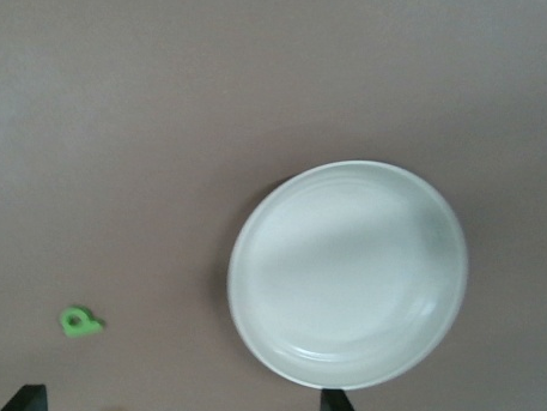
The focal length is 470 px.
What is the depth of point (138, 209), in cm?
38.7
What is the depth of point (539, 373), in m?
0.43
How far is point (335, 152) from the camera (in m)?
0.38
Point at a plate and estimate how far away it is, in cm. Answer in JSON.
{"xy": [350, 263], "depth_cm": 39.9}
